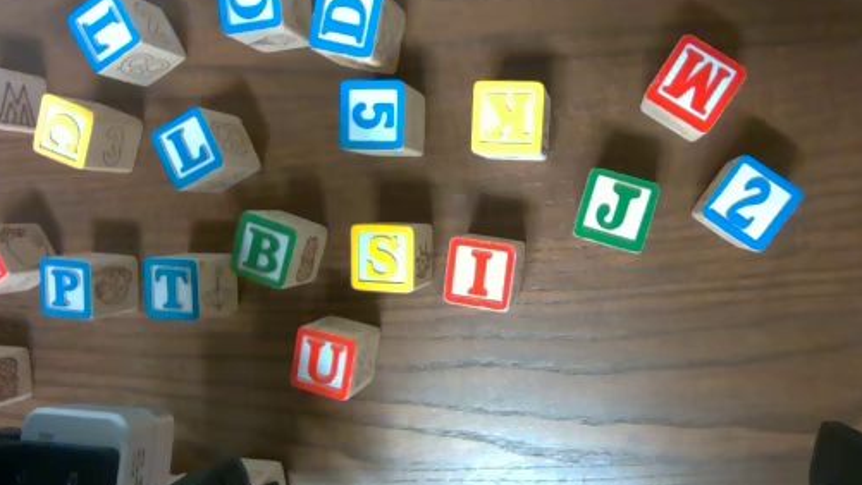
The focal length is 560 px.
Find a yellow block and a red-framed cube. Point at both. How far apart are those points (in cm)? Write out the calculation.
Yellow block: pixel (64, 126), depth ≈ 27.0 cm
Red-framed cube: pixel (486, 257), depth ≈ 24.5 cm
Offset in the image plane ≈ 21.8 cm
Depth offset = 27.0 - 24.5 = 2.5 cm
Distance = √(offset in the image plane² + depth offset²) = √(21.8² + 2.5²) = 21.9 cm
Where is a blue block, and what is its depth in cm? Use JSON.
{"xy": [102, 28], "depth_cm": 26.1}
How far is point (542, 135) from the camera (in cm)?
24.0
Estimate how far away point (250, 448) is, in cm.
31.0
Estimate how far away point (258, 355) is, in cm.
30.2
